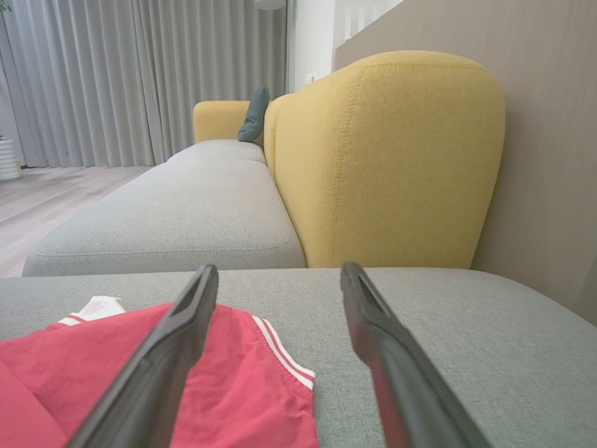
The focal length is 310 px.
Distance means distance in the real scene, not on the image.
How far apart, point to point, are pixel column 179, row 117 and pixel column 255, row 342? My estimate is 3761 millimetres.
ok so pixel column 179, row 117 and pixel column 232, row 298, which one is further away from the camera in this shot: Pixel column 179, row 117 sits farther back.
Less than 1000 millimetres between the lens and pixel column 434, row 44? Yes.
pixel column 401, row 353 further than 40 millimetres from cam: Yes.
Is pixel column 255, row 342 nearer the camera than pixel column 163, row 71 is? Yes.
